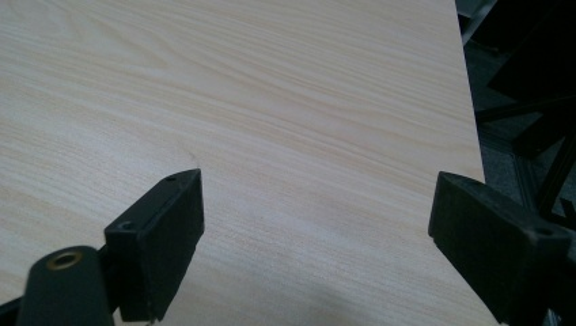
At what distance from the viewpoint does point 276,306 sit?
0.118 meters

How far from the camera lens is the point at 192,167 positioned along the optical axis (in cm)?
14.8

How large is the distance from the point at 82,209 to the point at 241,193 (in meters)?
0.068

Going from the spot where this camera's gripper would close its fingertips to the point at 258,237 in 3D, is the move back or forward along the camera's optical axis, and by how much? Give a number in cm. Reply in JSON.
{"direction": "forward", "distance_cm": 2.1}

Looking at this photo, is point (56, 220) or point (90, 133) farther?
point (90, 133)

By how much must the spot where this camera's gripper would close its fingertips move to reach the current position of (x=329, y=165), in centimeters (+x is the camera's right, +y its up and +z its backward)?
(1.5, 0.8, -5.3)

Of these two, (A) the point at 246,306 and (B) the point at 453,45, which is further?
(B) the point at 453,45

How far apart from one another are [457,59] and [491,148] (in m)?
1.310

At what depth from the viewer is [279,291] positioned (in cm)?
12.1

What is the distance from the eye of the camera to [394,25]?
279mm

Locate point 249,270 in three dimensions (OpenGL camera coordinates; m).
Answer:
(-0.016, -0.045, -0.124)

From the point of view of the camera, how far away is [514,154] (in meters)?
1.331

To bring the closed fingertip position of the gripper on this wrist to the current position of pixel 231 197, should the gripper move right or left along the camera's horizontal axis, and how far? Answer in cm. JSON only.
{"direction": "left", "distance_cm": 3.5}

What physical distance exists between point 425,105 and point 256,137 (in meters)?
0.131

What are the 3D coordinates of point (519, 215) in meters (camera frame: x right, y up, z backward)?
(0.055, -0.012, -0.068)

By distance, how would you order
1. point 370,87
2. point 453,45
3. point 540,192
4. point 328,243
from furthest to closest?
point 540,192
point 453,45
point 370,87
point 328,243

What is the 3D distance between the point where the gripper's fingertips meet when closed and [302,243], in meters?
0.036

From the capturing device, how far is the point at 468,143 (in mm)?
199

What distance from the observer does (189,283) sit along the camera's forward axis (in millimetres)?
116

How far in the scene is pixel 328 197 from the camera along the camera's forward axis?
15.2 centimetres

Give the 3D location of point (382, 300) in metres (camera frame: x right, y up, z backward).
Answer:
(0.041, -0.059, -0.127)

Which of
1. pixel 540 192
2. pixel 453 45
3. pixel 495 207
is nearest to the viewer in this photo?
pixel 495 207

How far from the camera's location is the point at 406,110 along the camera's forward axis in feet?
0.679

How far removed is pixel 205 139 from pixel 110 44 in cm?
9.9

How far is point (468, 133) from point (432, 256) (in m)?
0.106

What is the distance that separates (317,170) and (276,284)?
0.064 meters
